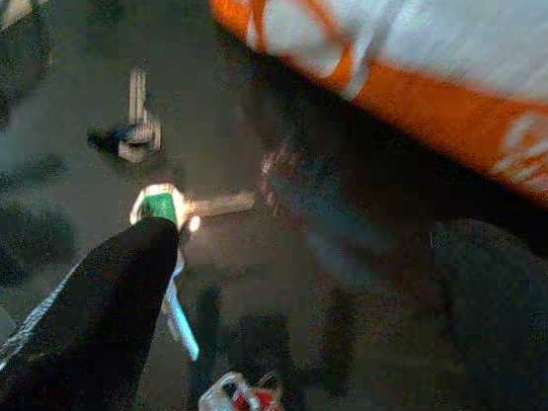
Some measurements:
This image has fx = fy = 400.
camera-to-point <363, 36> distance ... 13 cm
the green-headed key at <161, 204> compared to point <462, 95>, nearer ... point <462, 95>
distance camera to point <244, 353> ... 15 cm
